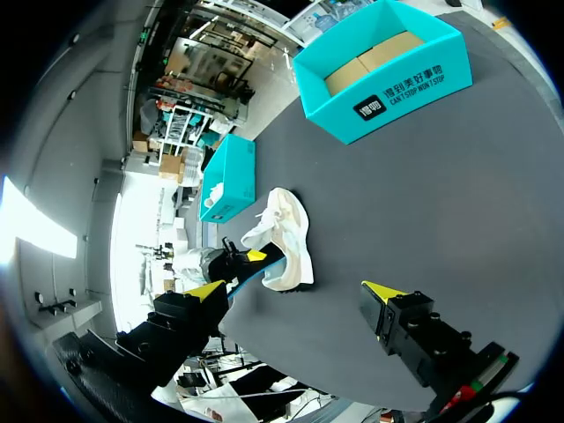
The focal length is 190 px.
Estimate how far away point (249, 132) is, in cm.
282.7
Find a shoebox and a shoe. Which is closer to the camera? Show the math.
Shoebox: at (371, 79), depth ≈ 22.7 cm
Shoe: at (283, 226), depth ≈ 45.3 cm
Comparison: 22.7 < 45.3
Closer: shoebox
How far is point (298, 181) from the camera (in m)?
0.537
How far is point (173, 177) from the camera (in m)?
2.503
